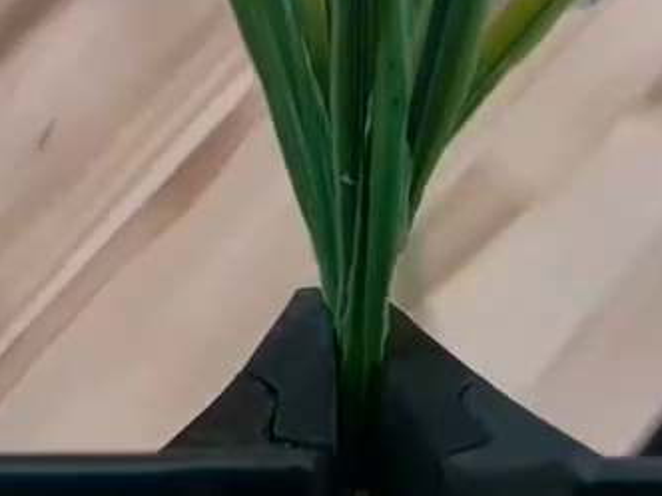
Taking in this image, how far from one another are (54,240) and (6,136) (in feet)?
0.166

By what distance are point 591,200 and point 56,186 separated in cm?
23.9

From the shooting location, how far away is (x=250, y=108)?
284mm

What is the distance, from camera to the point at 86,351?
0.879 ft

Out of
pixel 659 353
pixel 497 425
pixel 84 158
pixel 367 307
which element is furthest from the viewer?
pixel 659 353

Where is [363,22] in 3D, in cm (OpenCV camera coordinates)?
(0.4, -2.9, 8.3)

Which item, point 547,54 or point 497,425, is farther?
point 547,54

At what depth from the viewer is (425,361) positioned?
8.1 cm

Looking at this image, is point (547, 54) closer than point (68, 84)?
No

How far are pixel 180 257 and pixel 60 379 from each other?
71 mm

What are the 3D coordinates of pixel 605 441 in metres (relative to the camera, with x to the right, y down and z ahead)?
(0.119, 0.084, 0.295)

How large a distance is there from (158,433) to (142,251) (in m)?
0.076

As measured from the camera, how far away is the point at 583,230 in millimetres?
300

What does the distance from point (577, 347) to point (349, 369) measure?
23.4 centimetres

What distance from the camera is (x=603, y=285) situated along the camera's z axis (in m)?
0.299

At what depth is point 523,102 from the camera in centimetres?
30.1

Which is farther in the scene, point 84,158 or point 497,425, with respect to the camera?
point 84,158

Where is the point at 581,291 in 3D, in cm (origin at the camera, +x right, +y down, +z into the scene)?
(11.1, 1.9, 29.8)

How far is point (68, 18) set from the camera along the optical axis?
0.277 meters

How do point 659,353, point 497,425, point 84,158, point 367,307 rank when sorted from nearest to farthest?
1. point 497,425
2. point 367,307
3. point 84,158
4. point 659,353

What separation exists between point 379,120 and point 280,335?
0.032 meters

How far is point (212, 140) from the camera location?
0.922 ft

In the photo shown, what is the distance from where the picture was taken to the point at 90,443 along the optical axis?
0.872 feet
